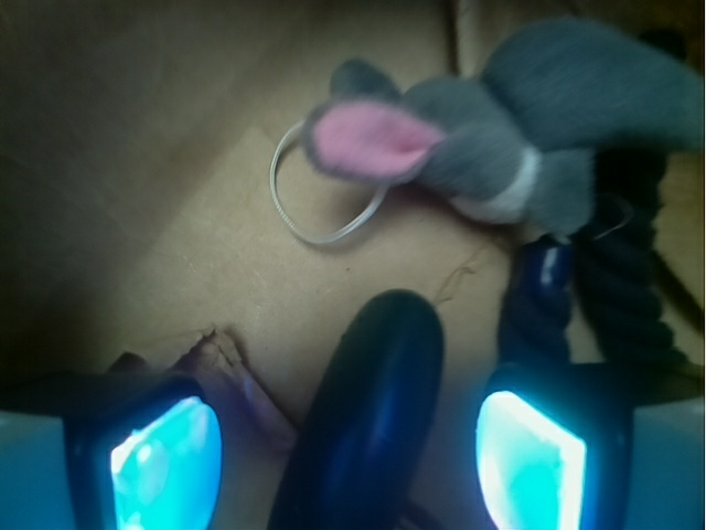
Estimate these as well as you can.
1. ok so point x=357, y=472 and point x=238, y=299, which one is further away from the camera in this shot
That's point x=238, y=299.
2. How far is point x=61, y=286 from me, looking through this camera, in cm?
8.7 centimeters, roughly.
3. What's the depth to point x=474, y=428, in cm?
9.8 centimeters.
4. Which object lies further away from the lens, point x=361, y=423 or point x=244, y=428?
Point x=244, y=428 is deeper.
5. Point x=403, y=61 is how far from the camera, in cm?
Estimated at 10.3 centimeters.
